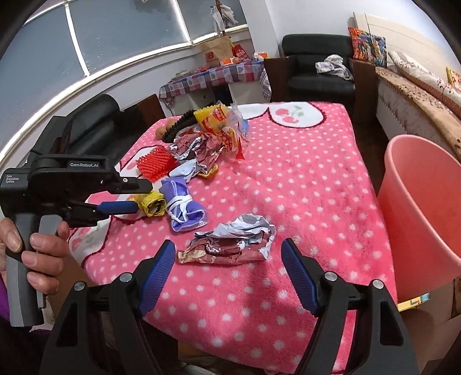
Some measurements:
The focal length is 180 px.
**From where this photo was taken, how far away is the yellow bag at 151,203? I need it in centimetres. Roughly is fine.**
19 centimetres

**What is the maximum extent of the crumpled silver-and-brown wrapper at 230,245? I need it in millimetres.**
84 millimetres

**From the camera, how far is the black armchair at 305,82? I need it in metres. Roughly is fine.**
1.08 metres

